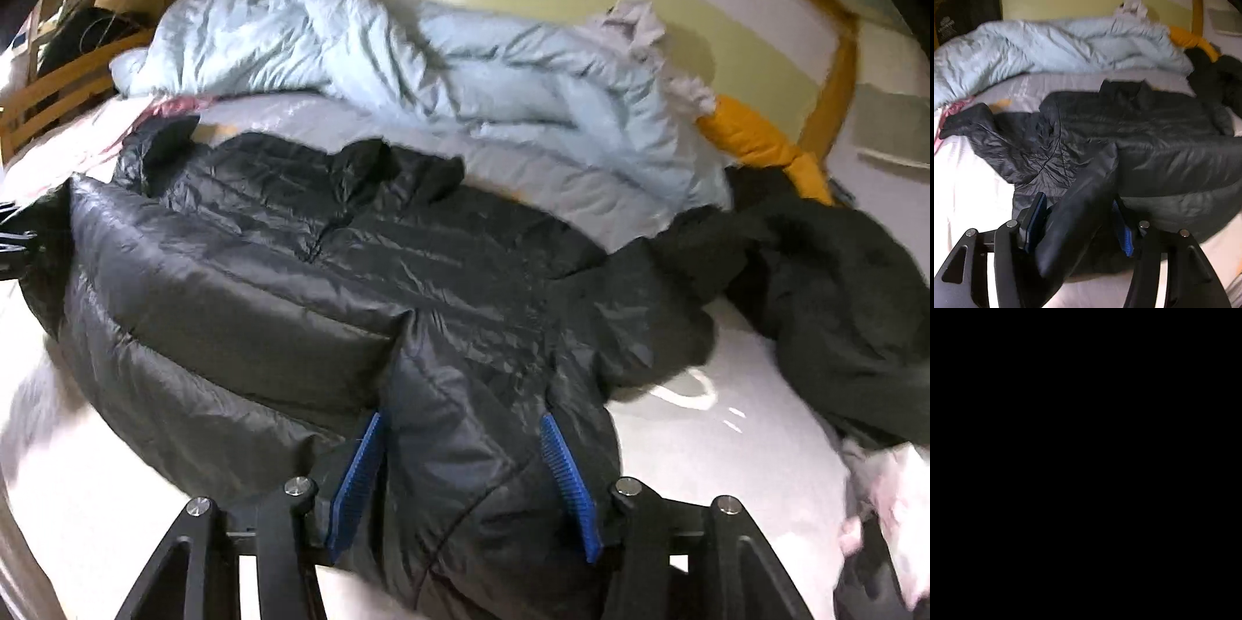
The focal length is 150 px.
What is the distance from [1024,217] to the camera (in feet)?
0.255

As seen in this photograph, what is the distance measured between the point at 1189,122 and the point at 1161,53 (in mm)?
479

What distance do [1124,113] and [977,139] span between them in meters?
0.301

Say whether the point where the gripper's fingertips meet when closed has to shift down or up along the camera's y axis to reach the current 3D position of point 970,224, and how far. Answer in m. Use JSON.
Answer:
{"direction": "down", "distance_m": 0.077}

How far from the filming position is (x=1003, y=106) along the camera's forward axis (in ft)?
1.265

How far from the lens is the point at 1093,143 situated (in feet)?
0.748

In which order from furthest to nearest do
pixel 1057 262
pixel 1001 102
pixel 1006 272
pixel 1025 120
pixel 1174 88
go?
pixel 1174 88, pixel 1001 102, pixel 1025 120, pixel 1057 262, pixel 1006 272

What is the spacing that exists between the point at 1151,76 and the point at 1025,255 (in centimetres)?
69.1

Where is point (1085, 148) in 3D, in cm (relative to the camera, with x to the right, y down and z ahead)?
(-0.3, -0.8, 22.2)

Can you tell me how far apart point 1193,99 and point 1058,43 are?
51.1 cm

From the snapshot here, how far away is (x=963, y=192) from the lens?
19.5 centimetres

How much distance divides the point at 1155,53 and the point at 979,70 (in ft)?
2.536

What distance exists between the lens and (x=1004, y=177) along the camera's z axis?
192 millimetres

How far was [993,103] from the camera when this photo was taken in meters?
0.407

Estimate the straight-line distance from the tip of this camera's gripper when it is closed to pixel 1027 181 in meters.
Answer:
0.108

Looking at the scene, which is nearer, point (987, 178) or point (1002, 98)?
point (987, 178)

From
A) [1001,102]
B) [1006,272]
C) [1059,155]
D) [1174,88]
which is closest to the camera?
[1006,272]

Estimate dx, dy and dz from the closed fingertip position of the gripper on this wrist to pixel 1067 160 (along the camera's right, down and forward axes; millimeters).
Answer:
(-18, -29, 81)

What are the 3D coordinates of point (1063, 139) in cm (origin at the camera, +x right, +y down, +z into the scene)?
(-3.8, -2.3, 22.5)

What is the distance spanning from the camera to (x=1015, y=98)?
0.414m

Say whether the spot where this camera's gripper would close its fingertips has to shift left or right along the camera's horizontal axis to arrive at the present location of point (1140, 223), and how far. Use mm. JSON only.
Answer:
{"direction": "right", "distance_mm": 44}

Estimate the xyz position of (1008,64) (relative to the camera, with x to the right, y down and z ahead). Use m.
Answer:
(-0.318, -0.377, 0.450)

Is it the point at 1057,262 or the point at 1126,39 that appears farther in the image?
the point at 1126,39

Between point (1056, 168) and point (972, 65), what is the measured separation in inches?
22.08

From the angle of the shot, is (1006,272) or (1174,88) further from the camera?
(1174,88)

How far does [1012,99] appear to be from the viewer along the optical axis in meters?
0.409

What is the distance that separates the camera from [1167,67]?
585 mm
